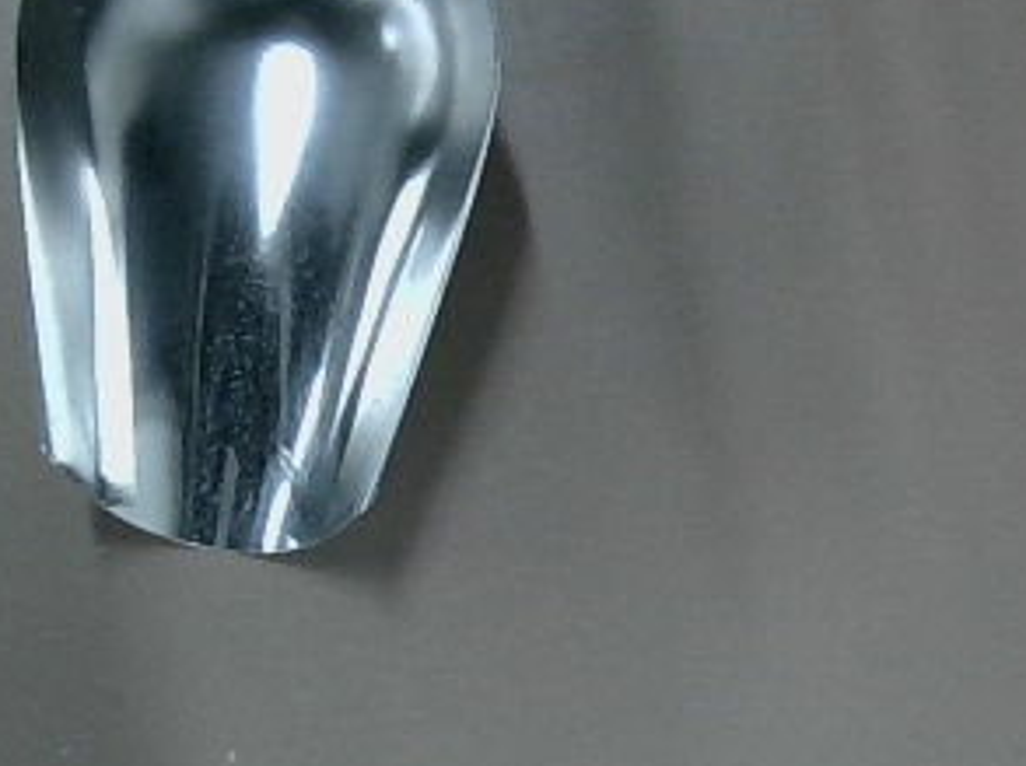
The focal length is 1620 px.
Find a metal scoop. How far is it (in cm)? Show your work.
Pixel: (253, 26)
Endpoints: (22, 167), (477, 167)
Size in the image = 477 - 22 = 455 px
Real size ~ 9.1 cm
Distance from the camera = focal length * real size / size in the image = 1620 * 9.1 / 455 = 32.4 cm
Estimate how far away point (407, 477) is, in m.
0.356
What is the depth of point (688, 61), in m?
0.359
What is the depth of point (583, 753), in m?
0.355
